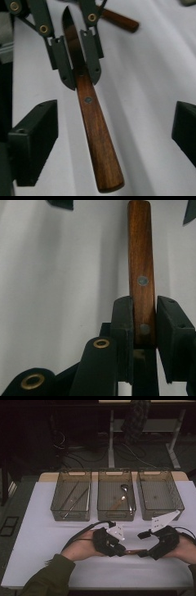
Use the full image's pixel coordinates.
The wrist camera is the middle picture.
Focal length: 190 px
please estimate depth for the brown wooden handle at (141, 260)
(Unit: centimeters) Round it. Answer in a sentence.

The distance between the lens and the brown wooden handle at (141, 260) is 10 cm.

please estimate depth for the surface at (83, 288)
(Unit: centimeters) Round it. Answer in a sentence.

The distance between the lens and the surface at (83, 288) is 18 cm.

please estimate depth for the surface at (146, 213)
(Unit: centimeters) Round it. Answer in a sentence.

The distance between the lens and the surface at (146, 213) is 11 cm.

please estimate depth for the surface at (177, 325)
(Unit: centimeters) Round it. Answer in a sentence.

The distance between the lens and the surface at (177, 325) is 7 cm.

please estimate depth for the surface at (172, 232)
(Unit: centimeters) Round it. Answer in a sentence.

The distance between the lens and the surface at (172, 232) is 19 cm.

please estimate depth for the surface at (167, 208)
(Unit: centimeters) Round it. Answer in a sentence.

The distance between the lens and the surface at (167, 208) is 21 cm.

